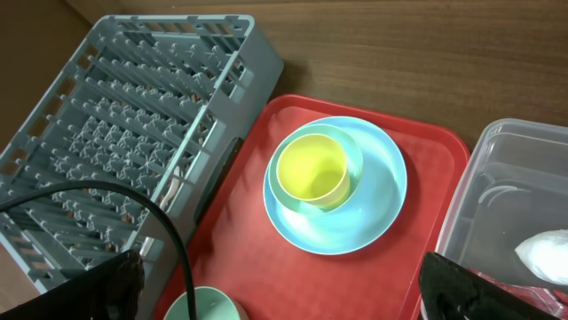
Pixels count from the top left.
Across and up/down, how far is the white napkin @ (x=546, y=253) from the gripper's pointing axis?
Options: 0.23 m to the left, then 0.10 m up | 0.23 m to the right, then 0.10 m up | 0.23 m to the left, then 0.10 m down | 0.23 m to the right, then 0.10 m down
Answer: 0.23 m to the right, then 0.10 m down
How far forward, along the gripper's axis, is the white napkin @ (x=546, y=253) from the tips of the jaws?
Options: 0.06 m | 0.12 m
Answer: 0.12 m
